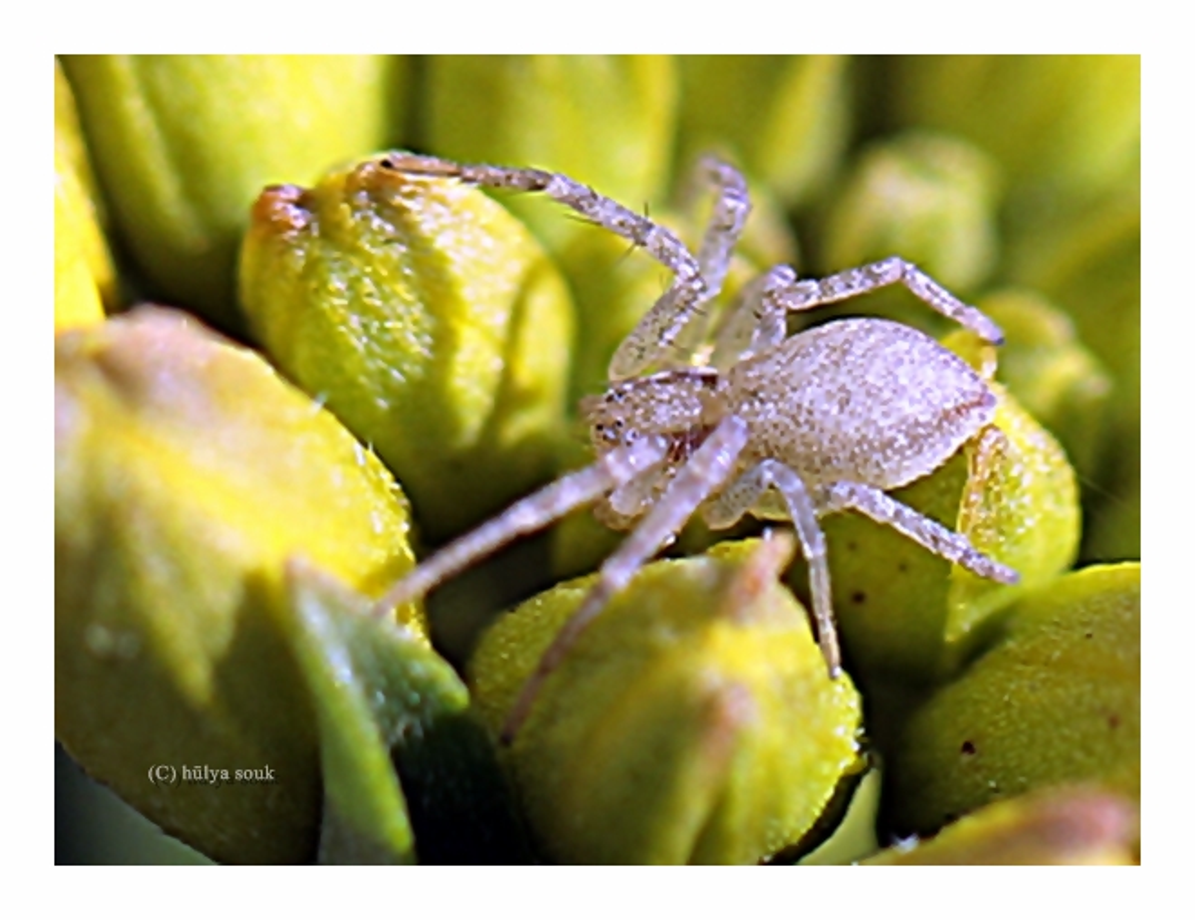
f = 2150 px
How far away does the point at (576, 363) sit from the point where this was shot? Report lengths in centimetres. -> Roughly 3.3 centimetres
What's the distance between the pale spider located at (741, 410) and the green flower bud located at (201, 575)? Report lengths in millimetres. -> Roughly 11 millimetres
